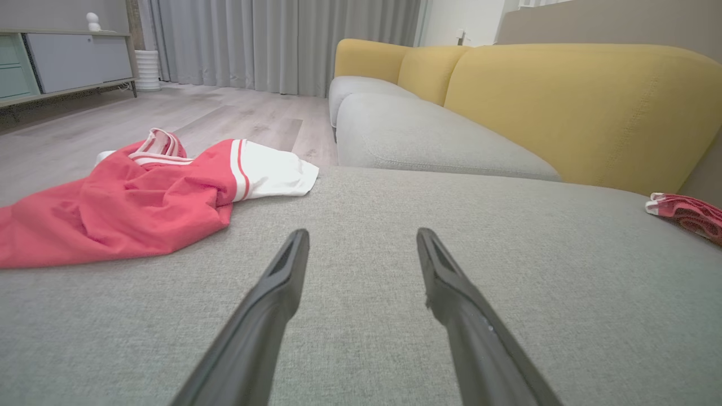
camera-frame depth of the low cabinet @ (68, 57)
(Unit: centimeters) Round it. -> about 163 centimeters
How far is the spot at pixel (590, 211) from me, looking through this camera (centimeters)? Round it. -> about 39 centimeters
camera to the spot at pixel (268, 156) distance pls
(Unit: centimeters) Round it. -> about 36 centimeters
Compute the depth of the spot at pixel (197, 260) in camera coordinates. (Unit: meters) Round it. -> about 0.22 meters
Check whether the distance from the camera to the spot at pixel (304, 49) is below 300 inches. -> yes
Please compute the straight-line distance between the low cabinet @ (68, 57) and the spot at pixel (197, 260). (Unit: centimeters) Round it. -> about 248 centimeters
